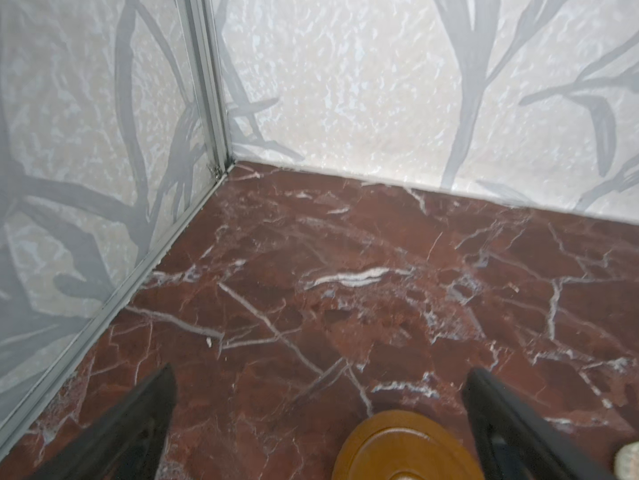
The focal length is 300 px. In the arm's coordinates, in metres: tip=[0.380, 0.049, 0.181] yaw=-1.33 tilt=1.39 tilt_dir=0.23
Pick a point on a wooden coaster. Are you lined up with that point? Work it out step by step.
Wooden coaster: pixel (399, 447)
Spot straight below the gripper: below the image
Error right in the image: about 0.067 m
Error up in the image: about 0.032 m
Image right, in the arm's axes = (cos(yaw), sin(yaw)) = (cos(-1.33), sin(-1.33)) = (0.238, -0.971)
Image up, in the arm's axes = (-sin(yaw), cos(yaw)) = (0.971, 0.238)
Move = error right * image right + error up * image up = 0.067 * (0.238, -0.971) + 0.032 * (0.971, 0.238) = (0.047, -0.057) m
Goal = tip + move = (0.380, 0.049) + (0.047, -0.057) = (0.427, -0.008) m
Length of the move = sqrt(0.047^2 + (-0.057)^2) = 0.074 m
Lined up (within 0.02 m)? 0.074 >= 0.02, so no
